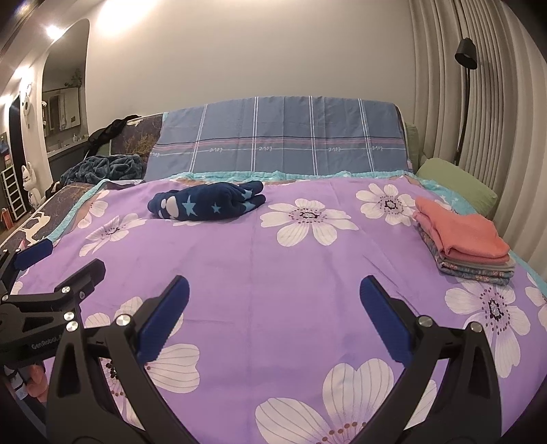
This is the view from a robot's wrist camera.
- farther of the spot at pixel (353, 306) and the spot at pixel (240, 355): The spot at pixel (353, 306).
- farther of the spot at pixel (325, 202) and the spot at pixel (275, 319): The spot at pixel (325, 202).
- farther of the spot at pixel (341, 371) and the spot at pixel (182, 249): The spot at pixel (182, 249).
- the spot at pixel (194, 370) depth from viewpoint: 0.20m.
